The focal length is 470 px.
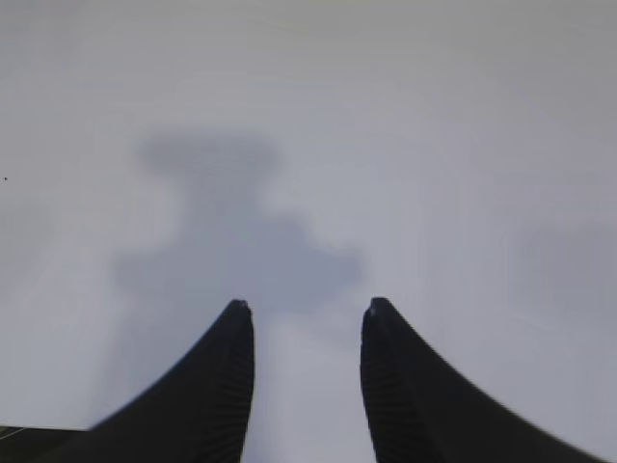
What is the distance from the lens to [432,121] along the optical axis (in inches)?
14.36

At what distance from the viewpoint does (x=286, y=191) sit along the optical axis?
1.136 ft

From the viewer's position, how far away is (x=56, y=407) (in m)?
0.305

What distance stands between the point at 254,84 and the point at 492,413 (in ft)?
1.092

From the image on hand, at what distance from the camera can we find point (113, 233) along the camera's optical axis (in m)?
0.335

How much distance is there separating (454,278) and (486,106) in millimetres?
138

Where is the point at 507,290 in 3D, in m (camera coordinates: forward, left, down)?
(0.331, -0.137, 0.054)

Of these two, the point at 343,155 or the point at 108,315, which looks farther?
the point at 343,155

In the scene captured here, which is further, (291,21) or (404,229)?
(291,21)

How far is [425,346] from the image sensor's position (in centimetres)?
9.3

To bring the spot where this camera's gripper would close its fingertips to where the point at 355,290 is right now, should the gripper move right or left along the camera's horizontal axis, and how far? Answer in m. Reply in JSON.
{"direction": "right", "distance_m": 0.033}

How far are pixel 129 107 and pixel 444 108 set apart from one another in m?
0.241

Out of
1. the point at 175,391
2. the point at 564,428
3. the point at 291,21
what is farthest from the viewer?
the point at 291,21

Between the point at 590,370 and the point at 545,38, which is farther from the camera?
the point at 545,38

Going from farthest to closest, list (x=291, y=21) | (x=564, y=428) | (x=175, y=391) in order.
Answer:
(x=291, y=21) > (x=564, y=428) > (x=175, y=391)

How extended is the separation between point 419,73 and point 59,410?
0.349m

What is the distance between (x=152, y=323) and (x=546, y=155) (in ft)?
1.015

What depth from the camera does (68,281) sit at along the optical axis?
32.6 centimetres

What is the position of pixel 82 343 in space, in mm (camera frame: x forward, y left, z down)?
(315, 150, 87)

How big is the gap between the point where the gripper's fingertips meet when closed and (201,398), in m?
0.049

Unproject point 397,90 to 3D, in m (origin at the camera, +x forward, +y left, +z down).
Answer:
(0.371, -0.069, -0.096)

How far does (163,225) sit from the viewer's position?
13.27 inches

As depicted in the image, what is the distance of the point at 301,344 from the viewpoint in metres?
0.318

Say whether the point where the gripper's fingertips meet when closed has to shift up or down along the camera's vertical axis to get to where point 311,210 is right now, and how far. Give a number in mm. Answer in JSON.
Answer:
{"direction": "up", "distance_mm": 27}

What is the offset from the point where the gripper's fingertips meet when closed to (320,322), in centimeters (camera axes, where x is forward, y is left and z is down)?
(20.1, -0.8, 4.9)

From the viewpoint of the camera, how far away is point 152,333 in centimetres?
31.8
